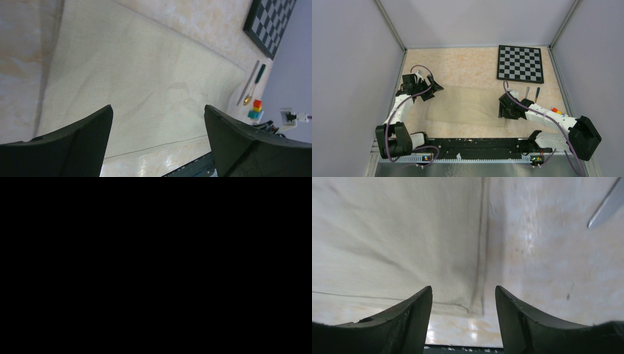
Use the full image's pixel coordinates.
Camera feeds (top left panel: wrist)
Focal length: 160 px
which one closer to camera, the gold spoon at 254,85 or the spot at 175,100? the spot at 175,100
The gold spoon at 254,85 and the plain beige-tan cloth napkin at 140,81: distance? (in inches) 22.2 in
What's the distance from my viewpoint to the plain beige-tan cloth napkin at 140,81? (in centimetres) 26.6 cm
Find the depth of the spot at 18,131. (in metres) 0.176 m
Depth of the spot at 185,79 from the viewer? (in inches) 13.4 in
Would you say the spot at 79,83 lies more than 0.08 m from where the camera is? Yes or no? yes
